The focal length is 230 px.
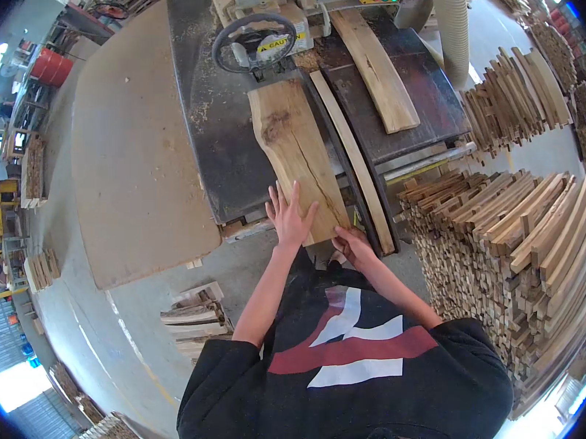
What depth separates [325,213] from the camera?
1.908 feet

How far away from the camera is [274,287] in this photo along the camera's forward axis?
1.667ft

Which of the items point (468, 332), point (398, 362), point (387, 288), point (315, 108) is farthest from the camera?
point (315, 108)

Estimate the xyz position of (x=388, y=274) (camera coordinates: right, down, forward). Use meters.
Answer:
(0.223, 0.131, 0.485)

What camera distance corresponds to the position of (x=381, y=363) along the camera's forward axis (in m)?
0.223

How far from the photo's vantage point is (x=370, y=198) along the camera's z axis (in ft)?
1.746

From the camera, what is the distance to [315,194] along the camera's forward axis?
57.8cm

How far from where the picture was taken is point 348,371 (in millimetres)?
219

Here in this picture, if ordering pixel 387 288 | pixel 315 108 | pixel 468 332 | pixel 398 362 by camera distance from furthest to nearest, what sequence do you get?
pixel 315 108 → pixel 387 288 → pixel 468 332 → pixel 398 362

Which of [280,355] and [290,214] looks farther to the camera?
[290,214]

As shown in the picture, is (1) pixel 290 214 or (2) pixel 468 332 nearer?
(2) pixel 468 332

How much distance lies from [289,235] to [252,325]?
0.237 meters

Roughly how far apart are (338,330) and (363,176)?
1.196 feet

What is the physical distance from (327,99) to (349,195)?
0.883 ft

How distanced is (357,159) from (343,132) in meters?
0.079

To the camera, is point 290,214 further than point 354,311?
Yes

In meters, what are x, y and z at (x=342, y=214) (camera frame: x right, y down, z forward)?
(0.129, -0.013, 0.579)

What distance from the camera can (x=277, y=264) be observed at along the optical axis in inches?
21.11

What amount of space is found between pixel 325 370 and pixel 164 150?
767mm

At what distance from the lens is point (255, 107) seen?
1.885 feet

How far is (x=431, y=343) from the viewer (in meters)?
0.233

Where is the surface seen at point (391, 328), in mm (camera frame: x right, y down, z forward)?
(155, 172, 301)

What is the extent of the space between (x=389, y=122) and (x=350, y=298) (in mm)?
467
